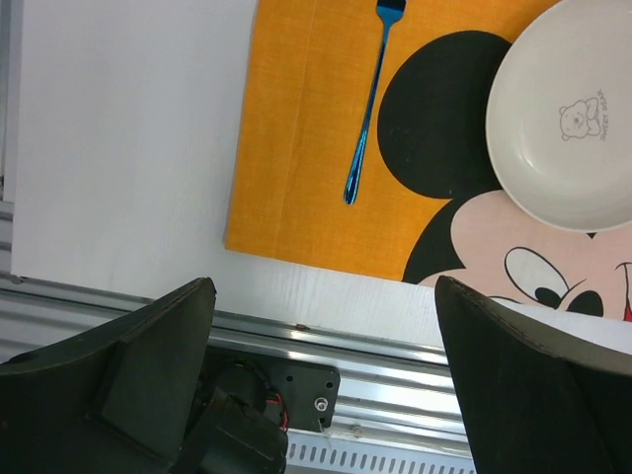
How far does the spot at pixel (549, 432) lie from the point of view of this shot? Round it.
0.07 metres
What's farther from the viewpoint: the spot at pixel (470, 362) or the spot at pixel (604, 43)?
The spot at pixel (604, 43)
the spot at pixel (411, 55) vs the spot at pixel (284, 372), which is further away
The spot at pixel (284, 372)
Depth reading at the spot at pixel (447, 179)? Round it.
0.35 metres
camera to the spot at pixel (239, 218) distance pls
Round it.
0.35 metres
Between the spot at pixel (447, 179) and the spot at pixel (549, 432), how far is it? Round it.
0.30 metres
